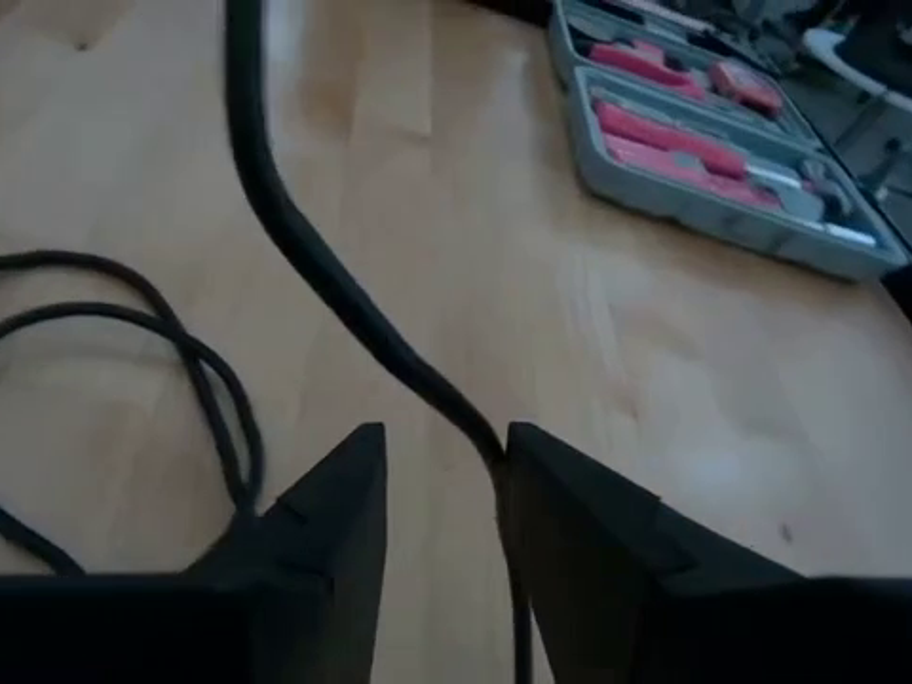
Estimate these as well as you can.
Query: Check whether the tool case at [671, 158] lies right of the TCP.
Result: Yes
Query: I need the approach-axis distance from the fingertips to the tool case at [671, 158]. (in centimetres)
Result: 27.8
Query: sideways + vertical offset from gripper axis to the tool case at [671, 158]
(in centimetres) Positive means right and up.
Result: 15.2, 3.2
